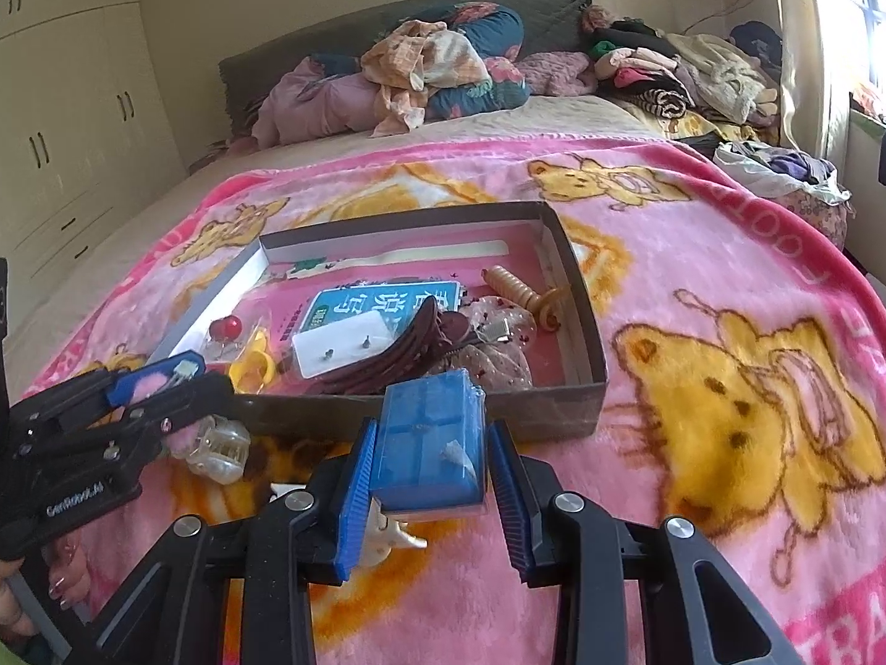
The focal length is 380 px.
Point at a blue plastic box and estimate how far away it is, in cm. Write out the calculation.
Location: (431, 446)
Endpoints: (374, 445), (484, 442)
Apparent size = √((484 - 374)² + (445 - 442)²) = 110 px
True size ≈ 3.2 cm
Depth = focal length × true size / apparent size = 380 × 3.2 / 110 = 11.1 cm
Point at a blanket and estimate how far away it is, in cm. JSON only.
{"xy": [715, 276], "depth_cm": 25.7}
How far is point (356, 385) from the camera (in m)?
0.222
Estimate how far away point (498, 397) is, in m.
0.162
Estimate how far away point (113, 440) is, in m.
0.101
